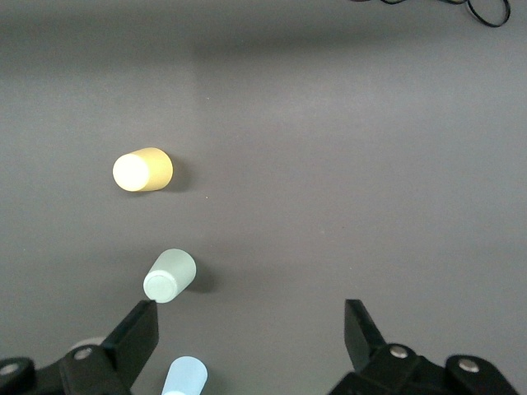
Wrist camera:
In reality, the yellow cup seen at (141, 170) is 7 centimeters wide.
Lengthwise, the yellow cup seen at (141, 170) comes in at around 10 centimeters.
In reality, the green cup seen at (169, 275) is 7 centimeters wide.
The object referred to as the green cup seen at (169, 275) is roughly 10 centimeters long.
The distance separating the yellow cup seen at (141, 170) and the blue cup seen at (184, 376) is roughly 38 centimeters.
